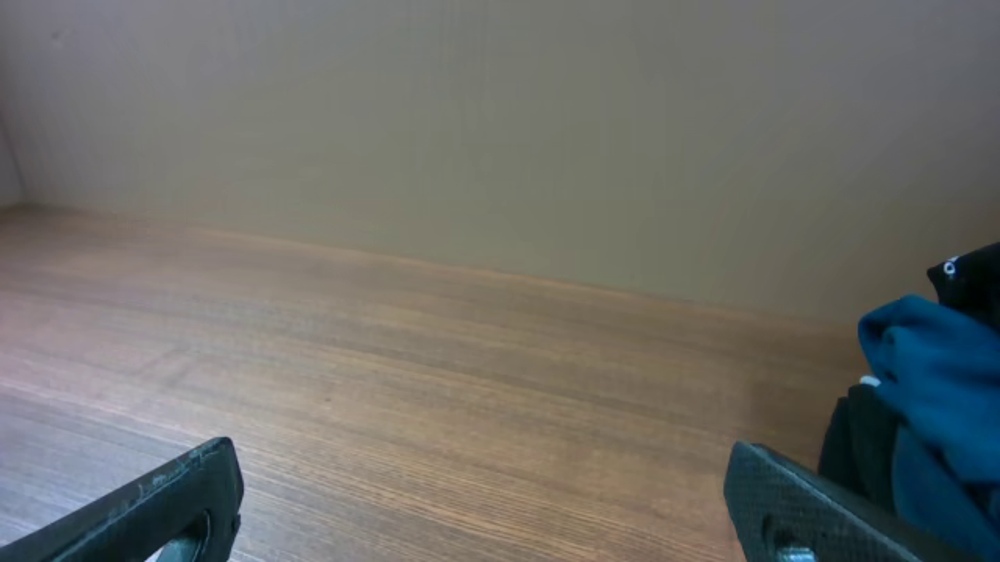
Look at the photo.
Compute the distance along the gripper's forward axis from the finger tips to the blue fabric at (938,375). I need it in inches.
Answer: Roughly 6.7 in.
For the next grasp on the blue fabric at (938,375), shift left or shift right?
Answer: Right.
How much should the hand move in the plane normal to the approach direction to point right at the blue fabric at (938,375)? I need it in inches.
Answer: Right by 10.0 in / down by 3.9 in.
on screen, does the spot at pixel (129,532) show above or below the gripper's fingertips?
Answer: Below.
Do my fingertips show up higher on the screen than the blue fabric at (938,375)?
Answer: No.
